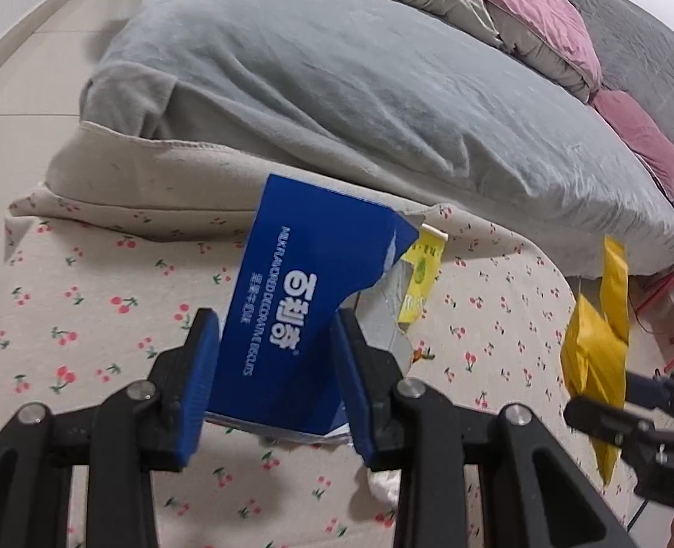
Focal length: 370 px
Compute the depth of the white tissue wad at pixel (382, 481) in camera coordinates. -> Estimated at 201 mm.
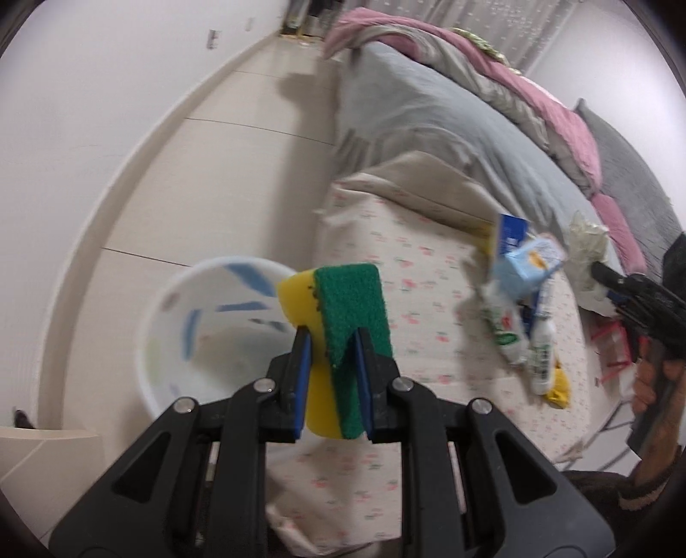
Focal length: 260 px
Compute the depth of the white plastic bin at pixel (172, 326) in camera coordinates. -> Estimated at 222 mm.
